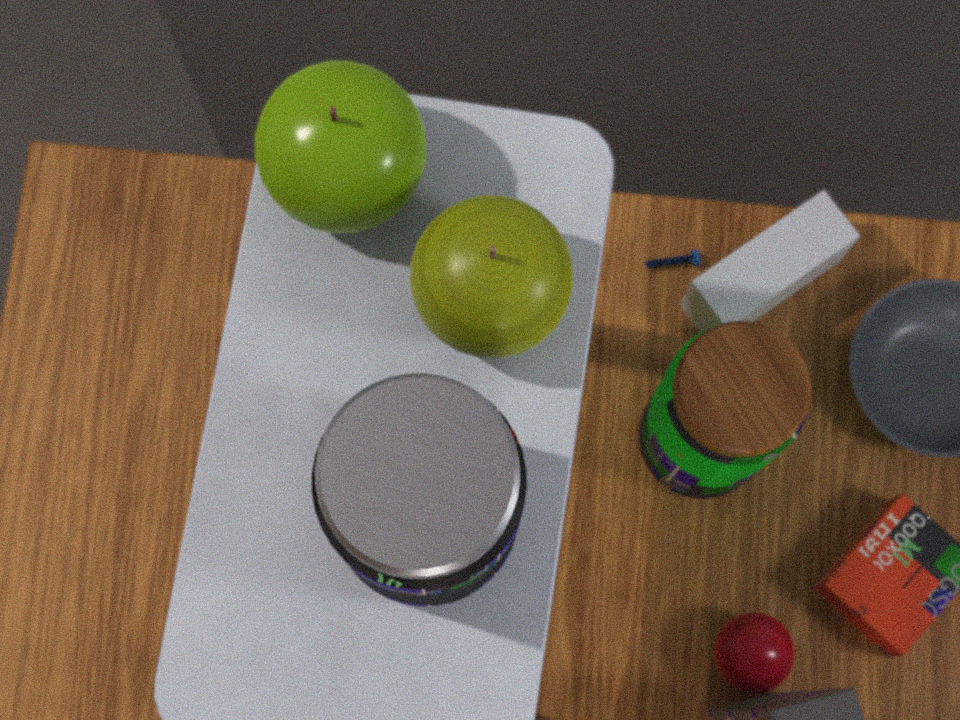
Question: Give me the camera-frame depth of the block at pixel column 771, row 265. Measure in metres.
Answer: Maybe 0.878 m.

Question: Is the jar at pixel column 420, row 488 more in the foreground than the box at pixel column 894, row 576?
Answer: yep

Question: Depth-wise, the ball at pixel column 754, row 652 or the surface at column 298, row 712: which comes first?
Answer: The surface at column 298, row 712 is closer to the camera.

